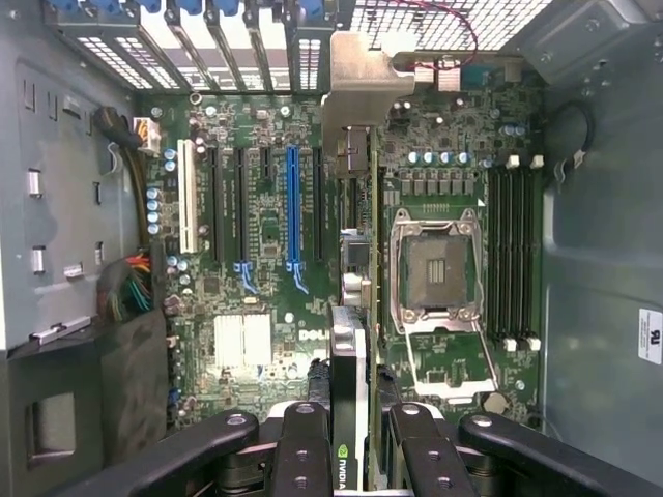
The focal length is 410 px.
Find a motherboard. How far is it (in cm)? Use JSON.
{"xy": [275, 238], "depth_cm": 32.7}
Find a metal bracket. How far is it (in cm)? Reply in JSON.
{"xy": [367, 85], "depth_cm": 12.0}
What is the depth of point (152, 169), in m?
0.32
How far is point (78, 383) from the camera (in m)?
0.20
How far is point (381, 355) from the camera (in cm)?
33.6
